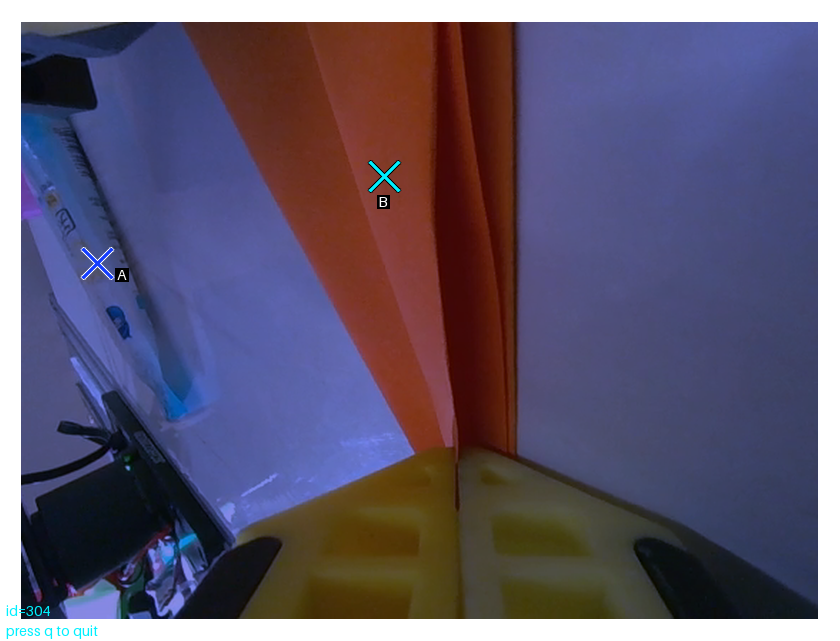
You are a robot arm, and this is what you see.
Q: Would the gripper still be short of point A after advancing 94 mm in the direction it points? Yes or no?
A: Yes.
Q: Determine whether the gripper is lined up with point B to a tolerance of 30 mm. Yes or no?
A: No.
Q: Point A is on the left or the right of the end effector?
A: Left.
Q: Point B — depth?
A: 82 mm.
